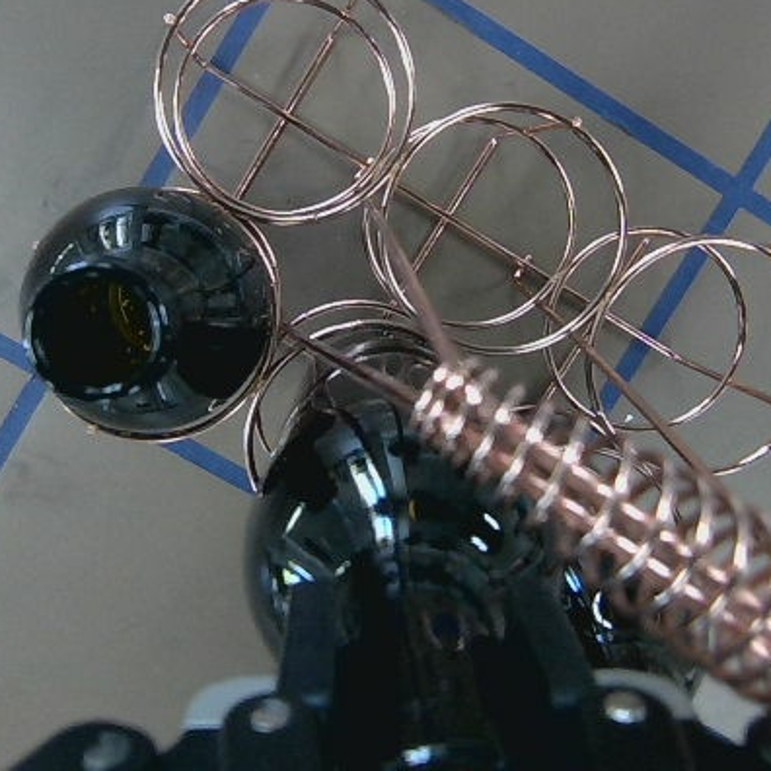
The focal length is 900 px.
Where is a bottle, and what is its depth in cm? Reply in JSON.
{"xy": [150, 289], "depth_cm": 17.2}
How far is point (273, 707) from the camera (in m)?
0.11
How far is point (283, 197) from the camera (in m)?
0.41
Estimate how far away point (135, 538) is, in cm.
43.1
